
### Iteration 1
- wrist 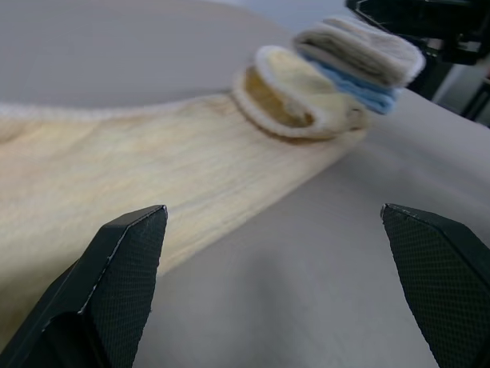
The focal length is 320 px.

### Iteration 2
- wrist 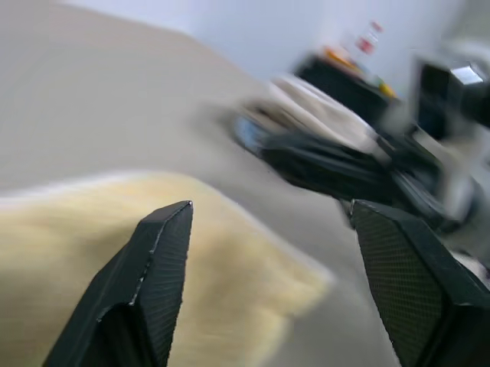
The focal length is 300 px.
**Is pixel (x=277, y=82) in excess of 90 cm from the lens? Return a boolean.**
false

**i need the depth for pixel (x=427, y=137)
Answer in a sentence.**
The image puts pixel (x=427, y=137) at a depth of 17.0 cm.

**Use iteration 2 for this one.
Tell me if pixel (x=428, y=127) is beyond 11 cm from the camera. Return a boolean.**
true

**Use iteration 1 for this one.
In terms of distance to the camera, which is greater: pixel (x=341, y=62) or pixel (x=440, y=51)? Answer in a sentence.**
Of pixel (x=341, y=62) and pixel (x=440, y=51), the one farther from the camera is pixel (x=341, y=62).

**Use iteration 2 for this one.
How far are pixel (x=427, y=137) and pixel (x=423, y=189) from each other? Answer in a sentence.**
Taking depth into account, pixel (x=427, y=137) and pixel (x=423, y=189) are 3.0 cm apart.

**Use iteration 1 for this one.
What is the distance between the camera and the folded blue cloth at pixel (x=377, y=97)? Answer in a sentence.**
Judging by eye, the folded blue cloth at pixel (x=377, y=97) is 42.6 cm from the camera.

